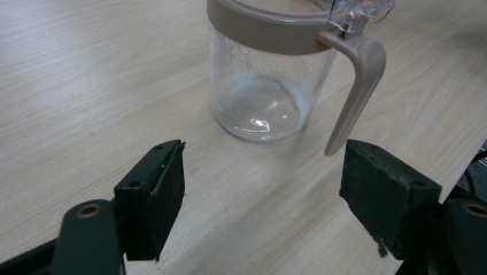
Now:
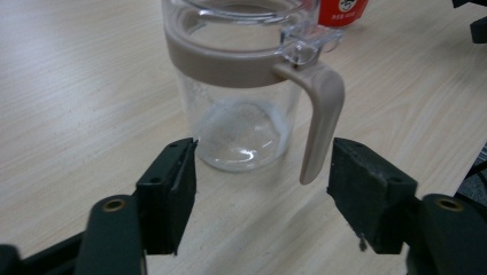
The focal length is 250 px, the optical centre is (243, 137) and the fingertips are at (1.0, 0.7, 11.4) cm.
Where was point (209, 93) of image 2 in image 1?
[248, 58]
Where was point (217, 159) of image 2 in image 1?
[238, 128]
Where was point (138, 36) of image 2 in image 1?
[152, 2]
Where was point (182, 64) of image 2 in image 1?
[222, 26]
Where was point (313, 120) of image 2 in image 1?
[353, 90]
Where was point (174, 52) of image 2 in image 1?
[213, 9]
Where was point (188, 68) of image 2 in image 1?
[230, 29]
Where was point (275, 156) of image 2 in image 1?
[294, 130]
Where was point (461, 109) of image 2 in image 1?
[470, 97]
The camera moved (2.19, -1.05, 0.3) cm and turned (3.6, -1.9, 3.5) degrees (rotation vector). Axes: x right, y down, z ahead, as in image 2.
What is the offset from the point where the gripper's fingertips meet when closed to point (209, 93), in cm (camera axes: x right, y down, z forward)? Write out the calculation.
Same point in image 1: (248, 58)
Lens distortion: small
Corrected for the turn = (248, 58) rotated by (-3.6, 1.9, -3.5) degrees = (252, 74)
Shift in x = 252 − 209 = 43 px
Pixels from centre = 252 − 243 = 9 px
Depth = (focal length × move right − pixels from centre × move ahead) / shift = (250 × 2.19 − 9 × 0.3) / 43 = (547.5 − 2.7) / 43 = 544.8 / 43 = 12.7 cm
Right of the camera = (x − centre x) × depth / focal length = (209 − 243) × 12.7 / 250 = -1.7 cm
Down from the camera = (y − centre y) × depth / focal length = (93 − 137) × 12.7 / 250 = -2.2 cm
Offset = (right, down, depth) − fingertips = (-1.7, -2.2, 12.7) − (1.0, 0.7, 11.4) = (-2.7, -2.9, 1.3) cm
Is that point where the fingertips would close? no
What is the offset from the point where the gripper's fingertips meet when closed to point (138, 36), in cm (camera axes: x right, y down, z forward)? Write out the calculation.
Same point in image 1: (152, 2)
Lens distortion: small
Corrected for the turn = (152, 2) rotated by (-3.6, 1.9, -3.5) degrees = (157, 28)
Shift in x = 157 − 138 = 19 px
Pixels from centre = 157 − 243 = -86 px
Depth = (focal length × move right − pixels from centre × move ahead) / shift = (250 × 2.19 − (-86) × 0.3) / 19 = (547.5 − (-25.8)) / 19 = 573.3 / 19 = 30.2 cm
Right of the camera ≈ -12.8 cm
Down from the camera ≈ -12.4 cm
Offset = (right, down, depth) − fingertips = (-12.8, -12.4, 30.2) − (1.0, 0.7, 11.4) = (-13.8, -13.1, 18.8) cm
Is that point where the fingertips would close? no
